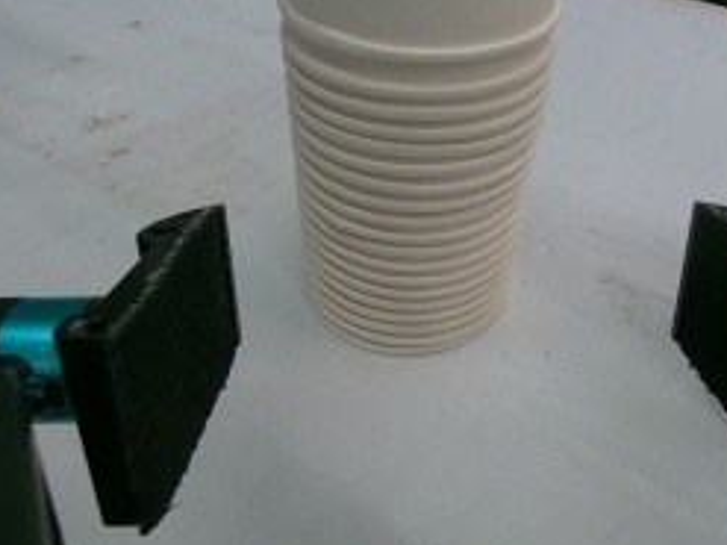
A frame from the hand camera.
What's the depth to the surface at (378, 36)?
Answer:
140 millimeters
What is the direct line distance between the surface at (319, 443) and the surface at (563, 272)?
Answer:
111 millimeters
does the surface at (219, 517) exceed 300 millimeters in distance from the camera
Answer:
No
